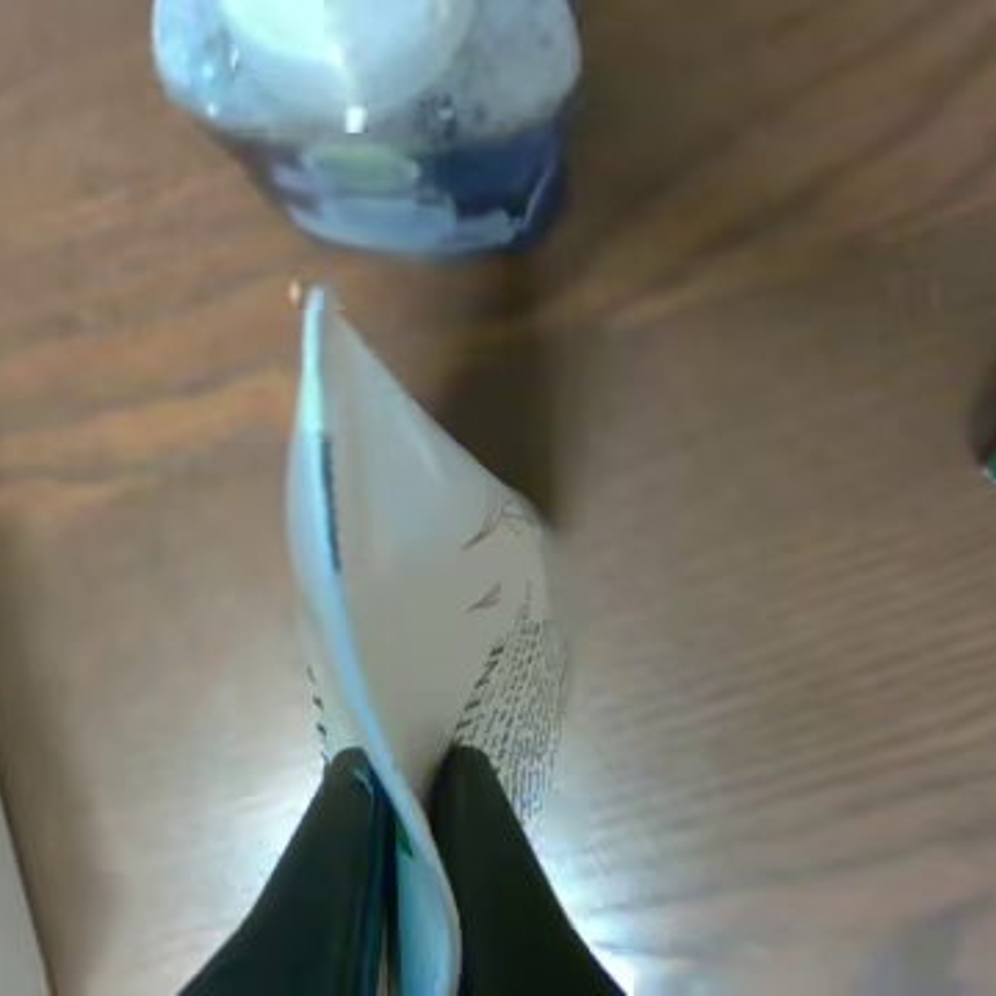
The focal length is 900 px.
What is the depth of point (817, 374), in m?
0.25
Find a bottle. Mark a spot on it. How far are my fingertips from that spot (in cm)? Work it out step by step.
Where the fingertips would meet: at (402, 823), depth: about 9.5 cm
Bottle: at (385, 100), depth: about 15.0 cm
Ahead = object depth - fingertip depth = 15.0 - 9.5 = 5.5 cm
Right of the fingertips: about -0.3 cm
Down from the fingertips: about -10.1 cm
Straight-line distance = sqrt(ahead^2 + right^2 + down^2) = sqrt(5.5^2 + (-0.3)^2 + (-10.1)^2) = 11.5 cm
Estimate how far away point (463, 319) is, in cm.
25.9
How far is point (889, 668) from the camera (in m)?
0.25
